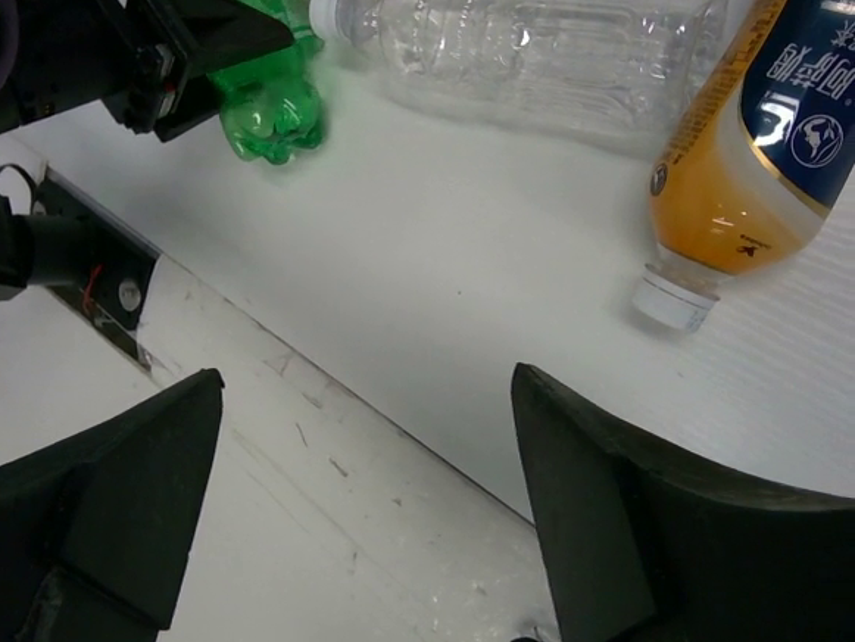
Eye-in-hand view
The separation between the fingertips and the green bottle measures 10 in.
